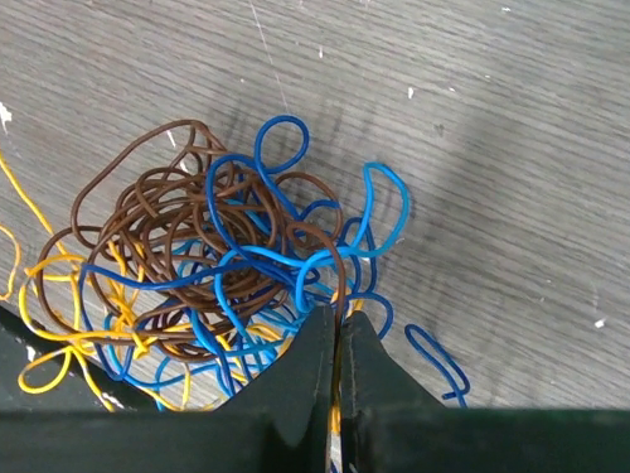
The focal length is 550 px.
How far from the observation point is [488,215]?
0.174m

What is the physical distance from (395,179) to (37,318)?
8.31 inches

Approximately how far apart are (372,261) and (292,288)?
0.034 meters

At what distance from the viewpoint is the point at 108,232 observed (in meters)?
0.177

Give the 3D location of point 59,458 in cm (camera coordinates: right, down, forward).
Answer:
(-1.5, 1.3, 3.3)

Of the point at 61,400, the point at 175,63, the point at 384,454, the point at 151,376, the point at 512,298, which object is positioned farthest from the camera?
the point at 61,400

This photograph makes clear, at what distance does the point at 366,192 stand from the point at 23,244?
0.615 feet

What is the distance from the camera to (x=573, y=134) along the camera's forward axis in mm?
158

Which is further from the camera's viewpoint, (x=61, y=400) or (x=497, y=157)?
(x=61, y=400)

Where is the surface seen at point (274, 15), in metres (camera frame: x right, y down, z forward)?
(-0.014, -0.076, 0.193)

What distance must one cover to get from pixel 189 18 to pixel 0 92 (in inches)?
4.49

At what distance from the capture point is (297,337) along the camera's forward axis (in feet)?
0.387

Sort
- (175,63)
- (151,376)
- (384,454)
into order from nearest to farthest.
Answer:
(384,454)
(175,63)
(151,376)

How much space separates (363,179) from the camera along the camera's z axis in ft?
0.626

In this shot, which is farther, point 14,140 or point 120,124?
point 14,140

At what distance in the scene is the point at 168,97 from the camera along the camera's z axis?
0.221 m

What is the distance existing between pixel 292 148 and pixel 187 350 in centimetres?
8.0

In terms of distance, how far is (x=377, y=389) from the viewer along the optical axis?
0.088 meters

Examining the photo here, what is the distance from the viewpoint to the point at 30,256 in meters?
0.280

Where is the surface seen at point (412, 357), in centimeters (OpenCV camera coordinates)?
(3.6, 4.5, 19.7)

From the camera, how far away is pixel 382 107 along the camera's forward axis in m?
0.182

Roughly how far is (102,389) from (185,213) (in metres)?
0.148

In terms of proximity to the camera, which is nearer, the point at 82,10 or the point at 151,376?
the point at 82,10
